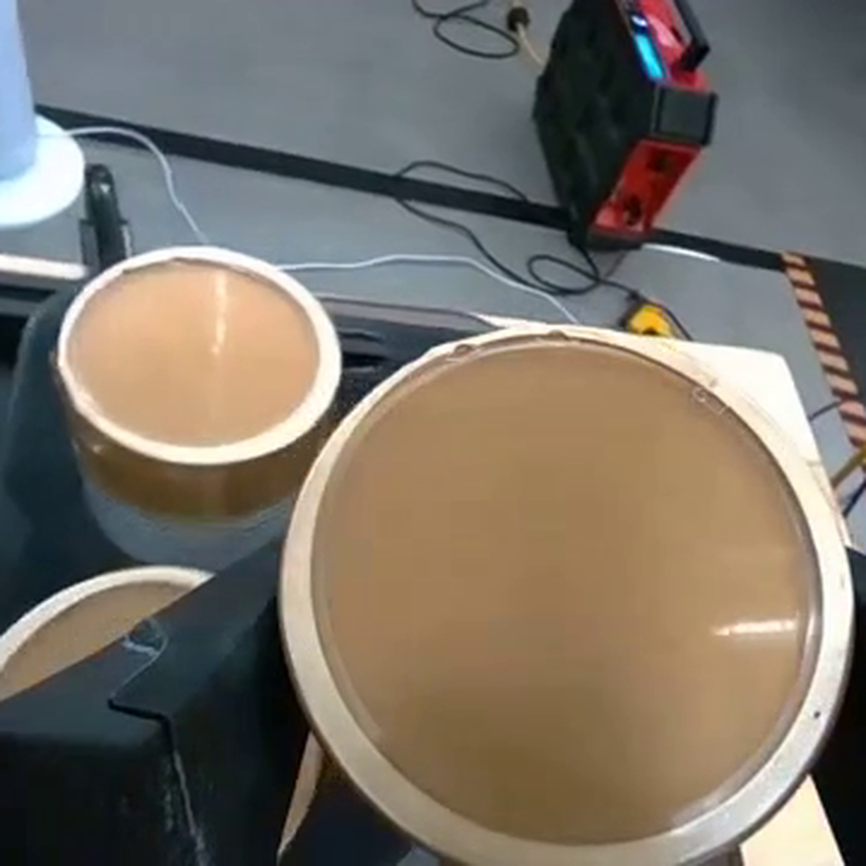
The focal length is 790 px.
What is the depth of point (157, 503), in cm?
17.0
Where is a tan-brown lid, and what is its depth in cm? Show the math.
Position in the image: (561, 554)
Edges: (282, 610), (842, 579)
Apparent span = √((842 − 282)² + (610 − 579)²) = 561 px
Physical span ≈ 5.6 cm
Depth = focal length × physical span ÷ apparent span = 790 × 5.6 ÷ 561 = 7.9 cm
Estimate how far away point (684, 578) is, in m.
0.08
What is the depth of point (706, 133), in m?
1.46
